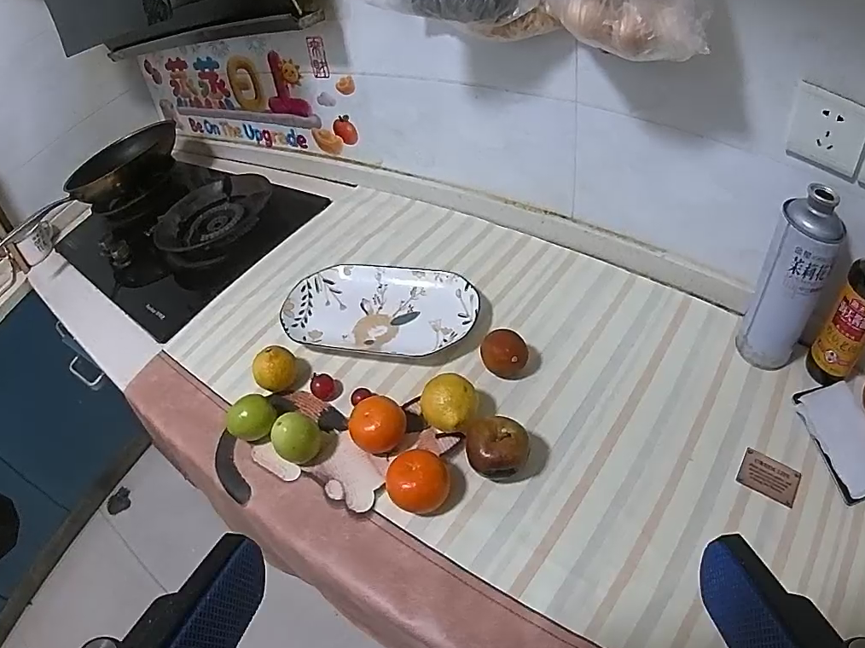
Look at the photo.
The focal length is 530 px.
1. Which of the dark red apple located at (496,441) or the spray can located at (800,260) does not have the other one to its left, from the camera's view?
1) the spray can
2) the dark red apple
2
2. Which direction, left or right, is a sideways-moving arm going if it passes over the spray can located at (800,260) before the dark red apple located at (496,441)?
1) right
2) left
2
